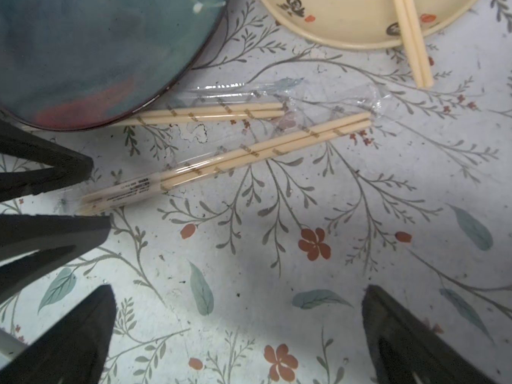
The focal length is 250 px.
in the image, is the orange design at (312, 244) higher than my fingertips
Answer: Yes.
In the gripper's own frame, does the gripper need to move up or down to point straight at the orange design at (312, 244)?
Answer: Down.
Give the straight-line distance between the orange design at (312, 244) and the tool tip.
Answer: 69 millimetres.
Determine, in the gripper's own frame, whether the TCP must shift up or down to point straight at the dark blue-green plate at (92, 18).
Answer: Up.
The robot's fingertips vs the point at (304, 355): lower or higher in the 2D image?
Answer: Higher.
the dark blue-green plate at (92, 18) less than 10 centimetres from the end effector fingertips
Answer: No.
